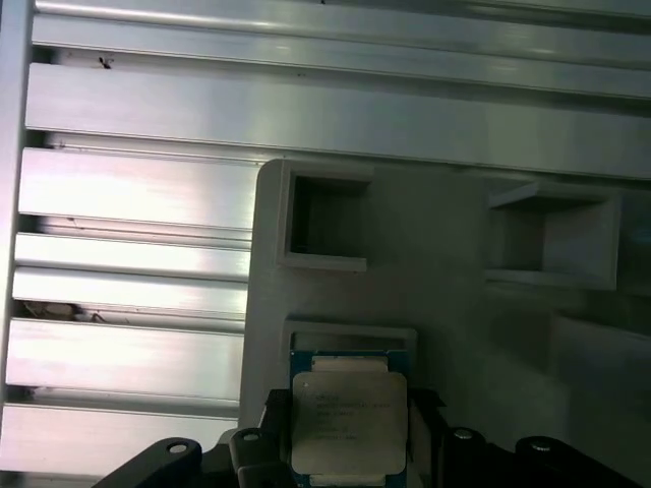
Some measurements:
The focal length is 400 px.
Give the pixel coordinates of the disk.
I can't find the disk in this picture.
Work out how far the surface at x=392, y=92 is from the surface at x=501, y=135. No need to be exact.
57 mm
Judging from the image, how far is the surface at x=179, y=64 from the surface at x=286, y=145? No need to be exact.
64 mm
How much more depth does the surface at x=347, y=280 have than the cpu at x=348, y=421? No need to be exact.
35 mm
